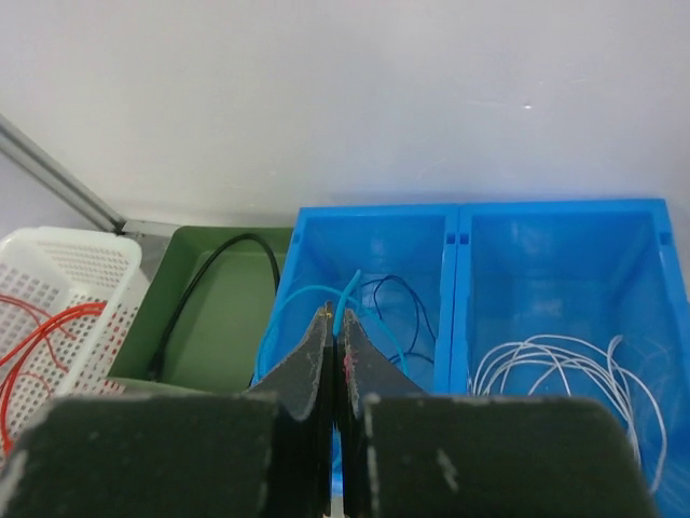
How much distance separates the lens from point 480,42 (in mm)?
264

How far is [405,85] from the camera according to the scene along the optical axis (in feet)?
1.012

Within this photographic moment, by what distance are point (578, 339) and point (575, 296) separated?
0.144 ft

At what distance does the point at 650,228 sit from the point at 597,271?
8.2 cm

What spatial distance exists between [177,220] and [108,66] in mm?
273

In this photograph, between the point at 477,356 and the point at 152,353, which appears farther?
the point at 152,353

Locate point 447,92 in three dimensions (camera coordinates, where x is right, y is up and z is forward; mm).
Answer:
(76, 121, 303)

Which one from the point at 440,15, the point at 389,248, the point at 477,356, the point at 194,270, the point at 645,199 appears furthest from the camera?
the point at 194,270

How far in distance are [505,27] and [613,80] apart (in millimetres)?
76

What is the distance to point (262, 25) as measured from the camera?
0.982 feet

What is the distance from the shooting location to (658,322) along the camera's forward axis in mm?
298

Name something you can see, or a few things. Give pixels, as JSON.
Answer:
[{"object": "thin light-blue wire", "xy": [347, 291]}, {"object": "blue bin", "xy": [474, 282]}]

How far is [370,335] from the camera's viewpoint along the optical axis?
1.448 ft

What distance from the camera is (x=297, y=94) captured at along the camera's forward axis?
346 mm

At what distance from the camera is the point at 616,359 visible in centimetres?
36.2

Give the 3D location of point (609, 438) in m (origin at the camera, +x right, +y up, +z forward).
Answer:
(0.021, -0.014, 0.032)

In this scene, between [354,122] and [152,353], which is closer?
[354,122]

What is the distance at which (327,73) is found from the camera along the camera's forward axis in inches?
12.57
